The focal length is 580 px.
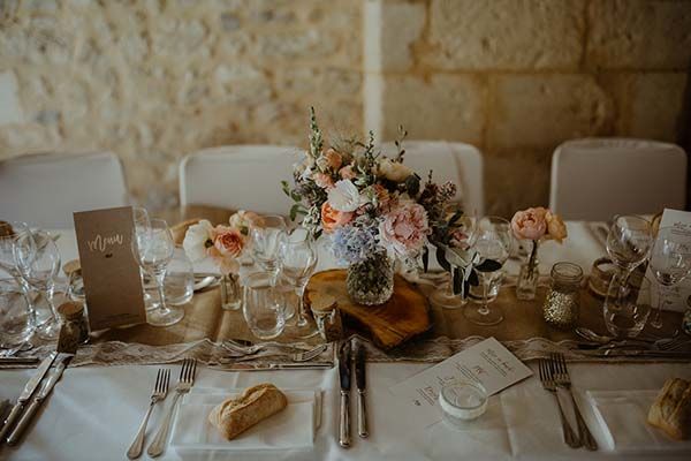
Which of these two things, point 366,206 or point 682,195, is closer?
point 366,206

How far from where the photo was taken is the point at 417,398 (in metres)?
1.07

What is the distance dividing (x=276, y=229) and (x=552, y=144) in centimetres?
177

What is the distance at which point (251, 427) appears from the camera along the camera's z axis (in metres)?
0.99

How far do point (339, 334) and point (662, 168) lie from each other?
1.49m

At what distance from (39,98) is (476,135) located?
80.6 inches

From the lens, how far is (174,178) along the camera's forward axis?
9.64ft

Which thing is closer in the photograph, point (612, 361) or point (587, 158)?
point (612, 361)

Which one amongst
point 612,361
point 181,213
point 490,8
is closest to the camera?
point 612,361

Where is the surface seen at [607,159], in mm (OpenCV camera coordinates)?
(932, -252, 2066)

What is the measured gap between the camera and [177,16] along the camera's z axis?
104 inches

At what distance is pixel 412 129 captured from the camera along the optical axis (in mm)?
2621

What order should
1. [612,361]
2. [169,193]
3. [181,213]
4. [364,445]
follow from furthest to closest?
[169,193] > [181,213] > [612,361] > [364,445]

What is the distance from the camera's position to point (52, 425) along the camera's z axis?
40.0 inches

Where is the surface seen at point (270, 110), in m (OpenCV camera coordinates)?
(-0.36, -0.58, 2.81)

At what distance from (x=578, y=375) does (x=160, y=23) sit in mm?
2327

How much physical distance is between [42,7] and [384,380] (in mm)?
2410

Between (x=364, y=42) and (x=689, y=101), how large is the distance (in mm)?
1495

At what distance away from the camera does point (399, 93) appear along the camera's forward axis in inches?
100

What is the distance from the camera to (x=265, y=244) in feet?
4.26

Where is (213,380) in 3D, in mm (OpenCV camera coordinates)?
(-254, 289, 1117)

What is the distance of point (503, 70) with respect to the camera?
8.23 feet

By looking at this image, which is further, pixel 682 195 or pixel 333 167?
pixel 682 195
